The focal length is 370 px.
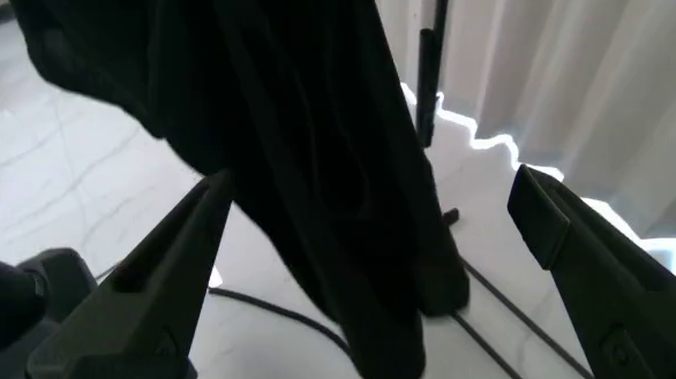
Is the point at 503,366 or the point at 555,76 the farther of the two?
the point at 555,76

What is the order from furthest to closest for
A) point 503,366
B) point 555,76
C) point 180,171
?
point 180,171 → point 555,76 → point 503,366

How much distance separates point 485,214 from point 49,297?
1151mm

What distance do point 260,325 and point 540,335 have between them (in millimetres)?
775

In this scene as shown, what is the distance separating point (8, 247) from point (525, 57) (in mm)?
1946

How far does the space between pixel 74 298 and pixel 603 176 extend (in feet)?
4.707

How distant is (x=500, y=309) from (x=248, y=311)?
726 millimetres

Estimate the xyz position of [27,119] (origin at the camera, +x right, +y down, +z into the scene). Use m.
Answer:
(-1.530, -0.346, 1.827)

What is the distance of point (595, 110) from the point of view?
1127mm

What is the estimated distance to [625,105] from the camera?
104.4 centimetres

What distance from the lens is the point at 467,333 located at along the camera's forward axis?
100.8 centimetres

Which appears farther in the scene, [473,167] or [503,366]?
[473,167]

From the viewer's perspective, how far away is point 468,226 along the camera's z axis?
3.964 feet

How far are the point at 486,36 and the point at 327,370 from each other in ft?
3.980

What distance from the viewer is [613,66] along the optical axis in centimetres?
102.7

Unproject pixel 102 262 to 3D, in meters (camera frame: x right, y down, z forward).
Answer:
(-0.800, 0.247, 1.263)

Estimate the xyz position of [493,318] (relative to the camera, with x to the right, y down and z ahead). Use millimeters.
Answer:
(432, 359, 1021)

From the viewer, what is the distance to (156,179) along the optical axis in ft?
4.862

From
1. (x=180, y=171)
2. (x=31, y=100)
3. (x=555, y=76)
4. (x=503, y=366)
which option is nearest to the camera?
(x=503, y=366)

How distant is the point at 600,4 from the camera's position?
95.9 centimetres

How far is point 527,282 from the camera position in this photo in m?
1.071

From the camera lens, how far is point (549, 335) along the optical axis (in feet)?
3.202
